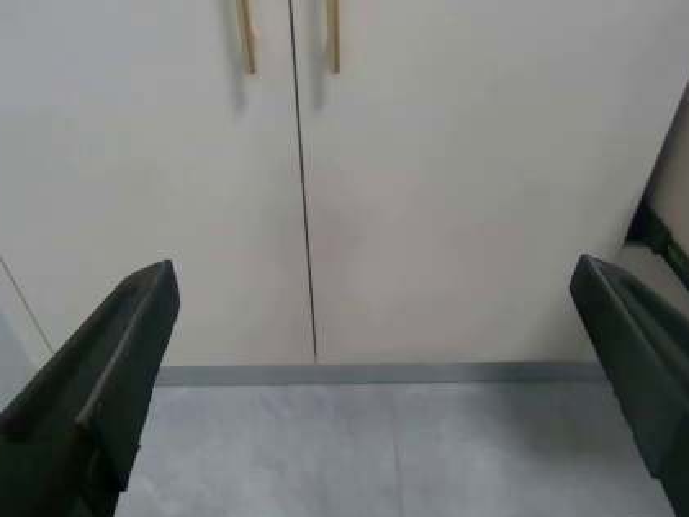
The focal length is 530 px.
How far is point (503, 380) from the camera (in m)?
0.985
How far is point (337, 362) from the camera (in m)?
0.872
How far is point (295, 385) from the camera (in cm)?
98.2
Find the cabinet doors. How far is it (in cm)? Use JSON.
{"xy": [308, 148], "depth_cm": 60.5}
